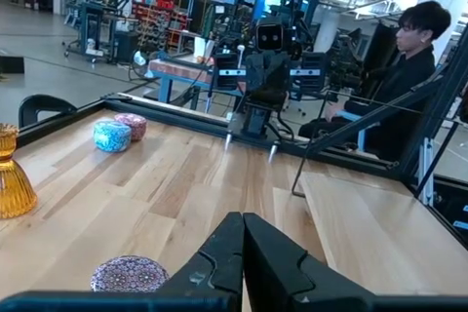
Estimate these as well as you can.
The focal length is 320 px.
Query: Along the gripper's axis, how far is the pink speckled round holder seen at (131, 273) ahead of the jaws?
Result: 12.2 cm
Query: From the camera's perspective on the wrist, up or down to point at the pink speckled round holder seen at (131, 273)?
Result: down
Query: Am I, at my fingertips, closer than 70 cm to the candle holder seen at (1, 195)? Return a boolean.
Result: true
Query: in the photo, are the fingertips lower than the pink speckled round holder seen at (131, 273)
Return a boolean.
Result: false
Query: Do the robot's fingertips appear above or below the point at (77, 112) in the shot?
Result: below
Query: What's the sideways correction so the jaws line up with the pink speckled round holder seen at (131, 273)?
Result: left 7.8 cm
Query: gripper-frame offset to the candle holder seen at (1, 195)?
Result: left 23.8 cm, then down 7.6 cm, then forward 21.2 cm
